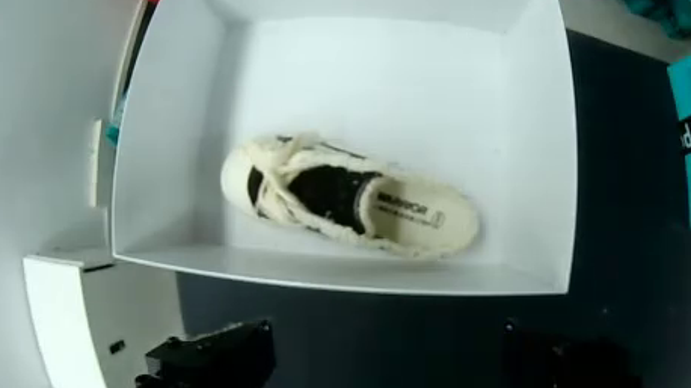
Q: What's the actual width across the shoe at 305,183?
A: Approx. 0.08 meters.
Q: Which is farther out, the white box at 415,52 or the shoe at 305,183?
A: The white box.
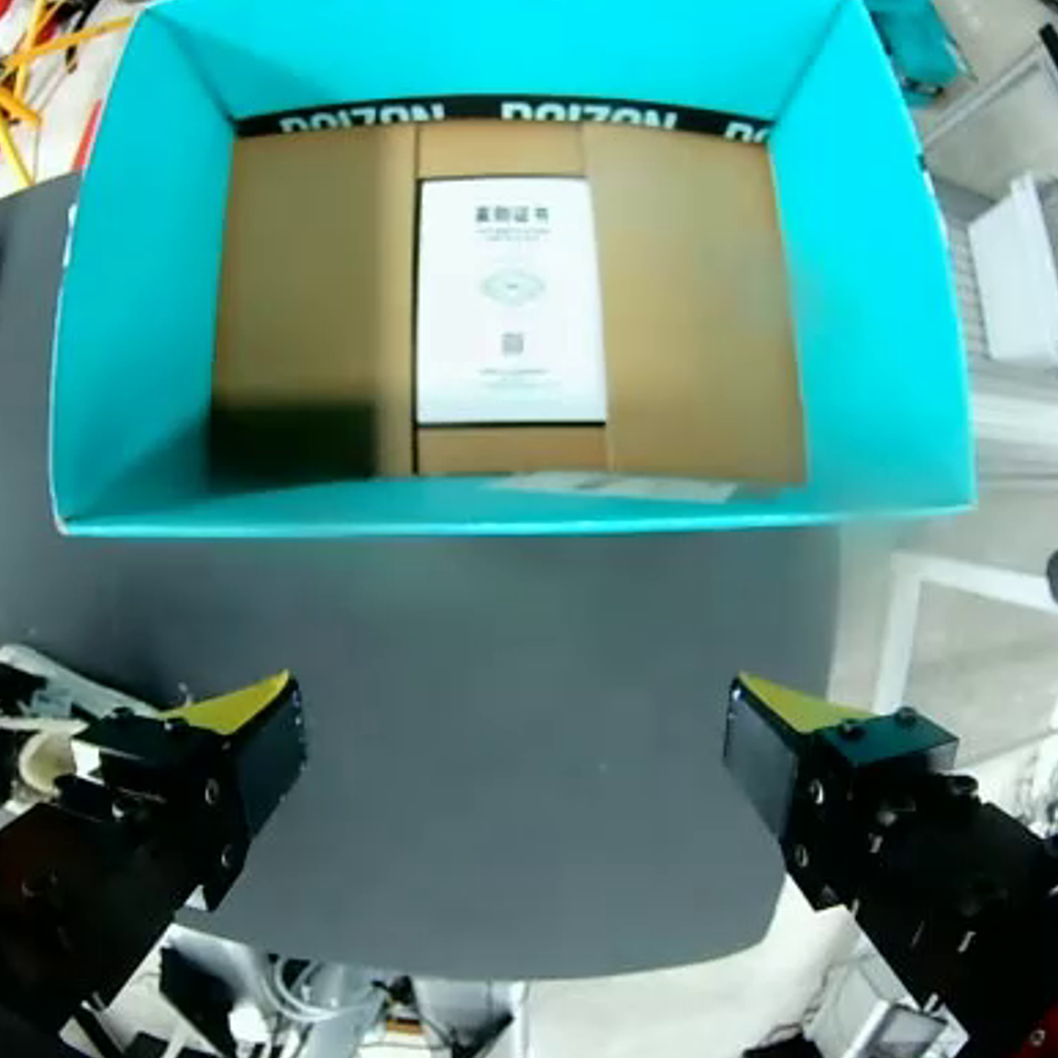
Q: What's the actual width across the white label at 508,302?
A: Approx. 0.11 meters.
